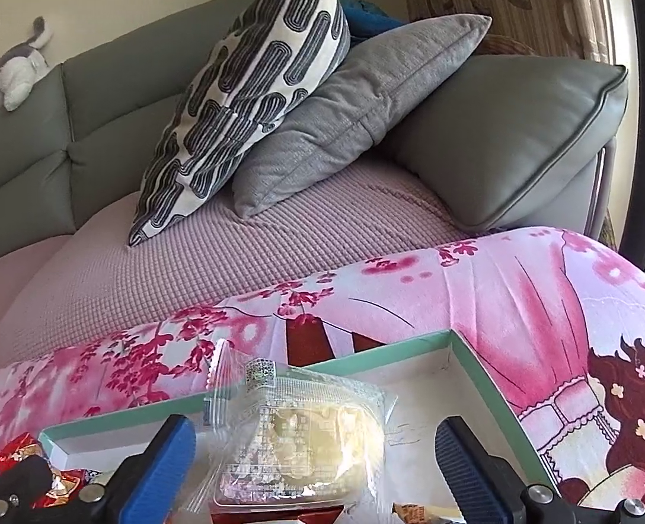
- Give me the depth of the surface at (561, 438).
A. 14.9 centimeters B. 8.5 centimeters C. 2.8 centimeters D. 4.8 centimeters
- A
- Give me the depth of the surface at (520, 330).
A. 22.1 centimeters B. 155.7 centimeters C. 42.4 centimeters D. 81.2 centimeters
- A
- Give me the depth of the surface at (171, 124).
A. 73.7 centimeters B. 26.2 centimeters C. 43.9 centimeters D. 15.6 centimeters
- C
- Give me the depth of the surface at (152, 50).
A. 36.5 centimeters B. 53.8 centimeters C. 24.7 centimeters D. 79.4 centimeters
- D
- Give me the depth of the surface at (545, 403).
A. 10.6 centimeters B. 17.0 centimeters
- B
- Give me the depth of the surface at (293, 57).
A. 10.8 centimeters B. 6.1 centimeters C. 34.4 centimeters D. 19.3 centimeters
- C
